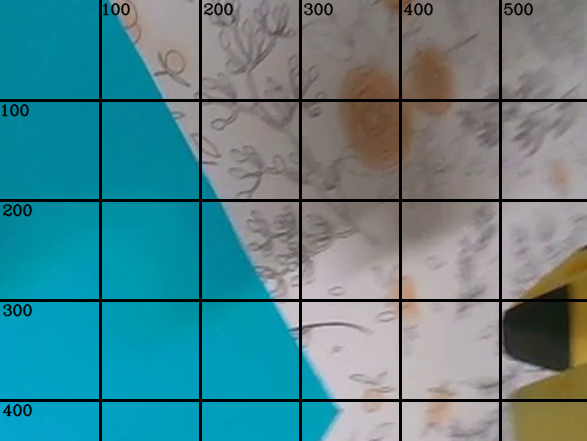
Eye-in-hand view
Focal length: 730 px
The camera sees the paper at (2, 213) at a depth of 16.5 centimeters.
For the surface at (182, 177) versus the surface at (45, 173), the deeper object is the surface at (182, 177).
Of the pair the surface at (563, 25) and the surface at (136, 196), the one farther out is the surface at (563, 25).
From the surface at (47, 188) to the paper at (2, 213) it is 1.3 centimeters.
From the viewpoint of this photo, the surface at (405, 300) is 27.6 centimeters away.
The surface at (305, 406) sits 23.0 centimeters from the camera.
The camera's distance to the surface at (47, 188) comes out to 17.4 centimeters.
